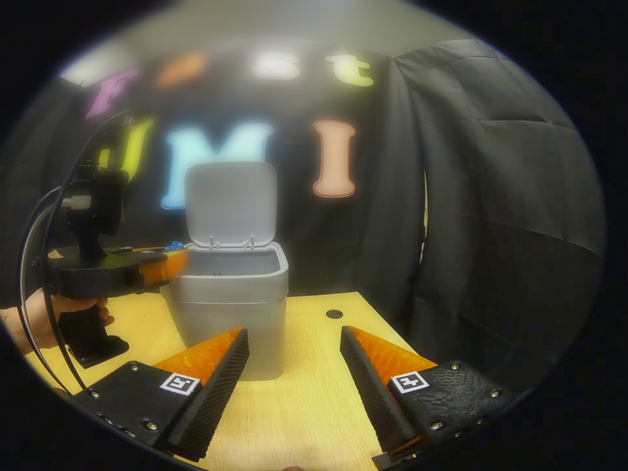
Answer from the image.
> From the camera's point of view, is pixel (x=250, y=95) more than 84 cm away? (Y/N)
N
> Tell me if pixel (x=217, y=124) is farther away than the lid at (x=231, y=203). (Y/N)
Y
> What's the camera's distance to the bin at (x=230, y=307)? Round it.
23 cm
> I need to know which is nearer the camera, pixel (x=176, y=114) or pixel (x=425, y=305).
pixel (x=176, y=114)
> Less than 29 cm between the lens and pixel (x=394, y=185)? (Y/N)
N
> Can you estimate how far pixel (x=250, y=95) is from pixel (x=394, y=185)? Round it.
62 cm
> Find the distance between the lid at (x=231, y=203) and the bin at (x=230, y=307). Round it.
25 cm
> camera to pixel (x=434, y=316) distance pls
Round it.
64 cm
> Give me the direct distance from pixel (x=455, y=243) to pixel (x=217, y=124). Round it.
89 cm
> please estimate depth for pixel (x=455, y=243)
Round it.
58 cm
